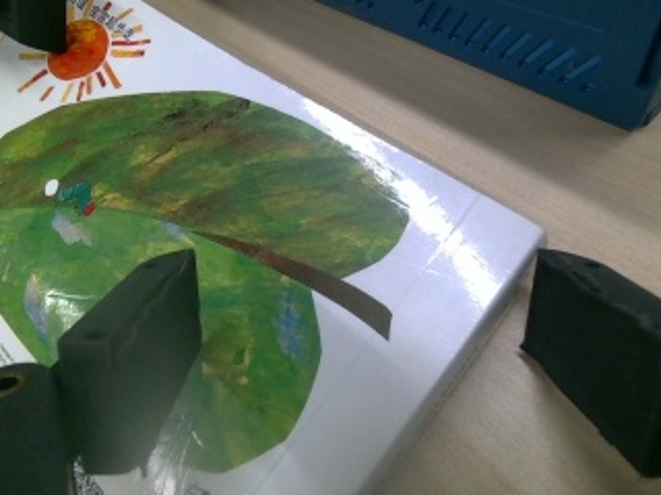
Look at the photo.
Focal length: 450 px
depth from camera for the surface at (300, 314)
Roughly 90 mm.

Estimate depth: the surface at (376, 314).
It's 86 mm away.

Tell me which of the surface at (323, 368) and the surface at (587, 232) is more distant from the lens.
The farther one is the surface at (587, 232).

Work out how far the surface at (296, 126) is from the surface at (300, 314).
I get 50 mm.

